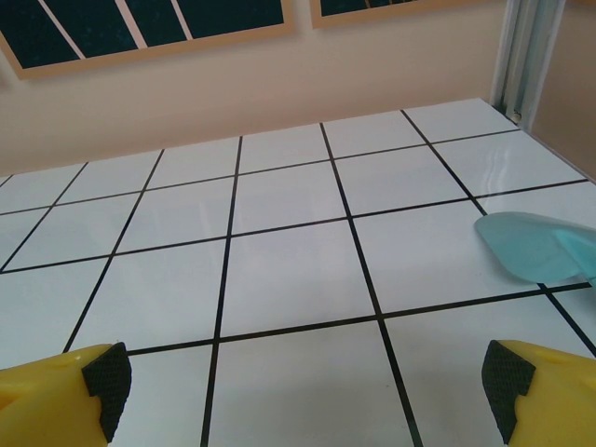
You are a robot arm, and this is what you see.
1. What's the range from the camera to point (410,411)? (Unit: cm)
It's roughly 17.6 cm from the lens.
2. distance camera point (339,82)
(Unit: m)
Estimated at 0.446 m.
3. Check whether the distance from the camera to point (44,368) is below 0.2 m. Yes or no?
Yes
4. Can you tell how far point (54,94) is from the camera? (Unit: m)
It's 0.440 m away.
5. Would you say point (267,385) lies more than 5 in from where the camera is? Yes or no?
Yes
